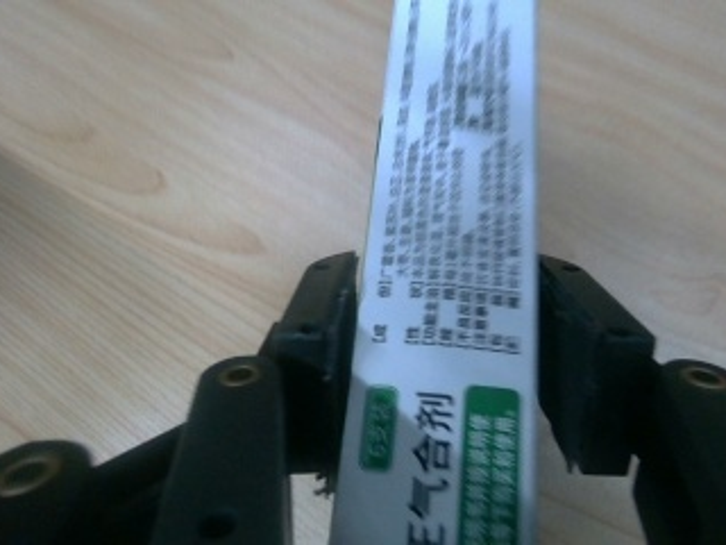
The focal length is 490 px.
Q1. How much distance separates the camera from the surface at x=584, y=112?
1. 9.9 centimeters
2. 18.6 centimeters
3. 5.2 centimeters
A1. 2

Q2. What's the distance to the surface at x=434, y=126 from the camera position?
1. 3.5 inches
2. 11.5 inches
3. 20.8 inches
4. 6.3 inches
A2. 1

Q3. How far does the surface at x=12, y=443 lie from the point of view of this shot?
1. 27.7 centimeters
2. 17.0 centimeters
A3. 2

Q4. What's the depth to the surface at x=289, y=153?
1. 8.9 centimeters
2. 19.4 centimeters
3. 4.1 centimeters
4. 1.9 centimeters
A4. 2

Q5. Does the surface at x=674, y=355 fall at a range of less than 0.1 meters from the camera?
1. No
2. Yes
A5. 1

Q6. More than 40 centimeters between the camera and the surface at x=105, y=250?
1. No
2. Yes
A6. 1

